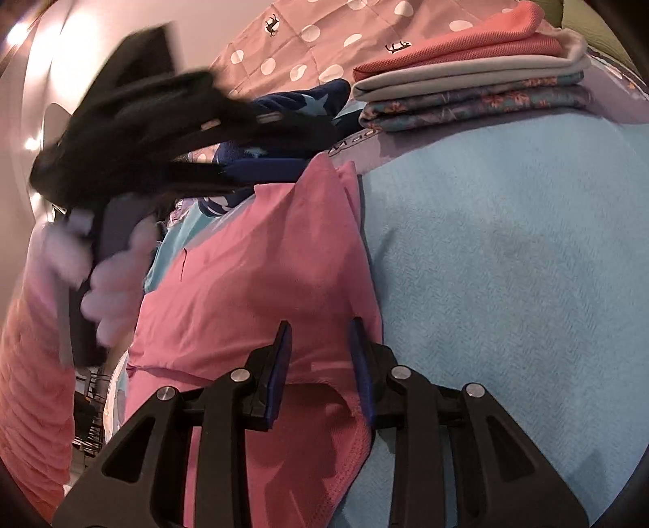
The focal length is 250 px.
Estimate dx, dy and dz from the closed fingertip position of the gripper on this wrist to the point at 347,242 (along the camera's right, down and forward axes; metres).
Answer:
(0.013, -0.049, 0.007)

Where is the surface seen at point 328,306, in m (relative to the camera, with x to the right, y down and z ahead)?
(0.004, 0.022, 0.129)

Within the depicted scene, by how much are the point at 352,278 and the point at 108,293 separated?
14.9cm

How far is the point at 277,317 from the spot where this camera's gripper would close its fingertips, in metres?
0.03

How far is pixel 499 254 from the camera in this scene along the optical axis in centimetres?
8.6

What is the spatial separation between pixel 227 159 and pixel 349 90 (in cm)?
20.6

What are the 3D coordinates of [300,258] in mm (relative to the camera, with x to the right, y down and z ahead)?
(-13, -4, 159)

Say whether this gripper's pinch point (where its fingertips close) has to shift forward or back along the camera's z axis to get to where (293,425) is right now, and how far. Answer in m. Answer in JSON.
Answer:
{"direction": "back", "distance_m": 0.029}

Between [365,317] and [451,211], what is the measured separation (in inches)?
2.70

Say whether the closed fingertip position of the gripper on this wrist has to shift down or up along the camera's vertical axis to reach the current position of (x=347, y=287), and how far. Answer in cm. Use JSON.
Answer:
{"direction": "up", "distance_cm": 2.5}

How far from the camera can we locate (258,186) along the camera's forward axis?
25.4 cm

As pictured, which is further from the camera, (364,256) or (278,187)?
(278,187)

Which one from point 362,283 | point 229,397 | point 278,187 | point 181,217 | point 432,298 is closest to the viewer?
point 229,397

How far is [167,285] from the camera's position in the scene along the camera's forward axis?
0.34 m

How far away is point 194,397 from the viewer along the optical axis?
7.4cm

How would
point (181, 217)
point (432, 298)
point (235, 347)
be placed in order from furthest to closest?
point (181, 217), point (235, 347), point (432, 298)

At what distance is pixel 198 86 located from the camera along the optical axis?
0.07 meters

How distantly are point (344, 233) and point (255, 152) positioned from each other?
0.17 meters

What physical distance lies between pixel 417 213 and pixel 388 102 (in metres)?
0.10

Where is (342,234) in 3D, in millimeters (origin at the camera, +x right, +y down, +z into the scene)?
(12, -17, 141)

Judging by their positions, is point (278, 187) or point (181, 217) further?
point (181, 217)

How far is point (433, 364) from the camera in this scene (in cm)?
8.3

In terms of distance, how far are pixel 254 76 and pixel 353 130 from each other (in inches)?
29.89

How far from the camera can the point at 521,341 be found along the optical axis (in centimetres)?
6.5

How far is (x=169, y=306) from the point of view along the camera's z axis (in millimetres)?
287

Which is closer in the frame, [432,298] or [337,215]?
[432,298]

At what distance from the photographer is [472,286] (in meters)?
0.09
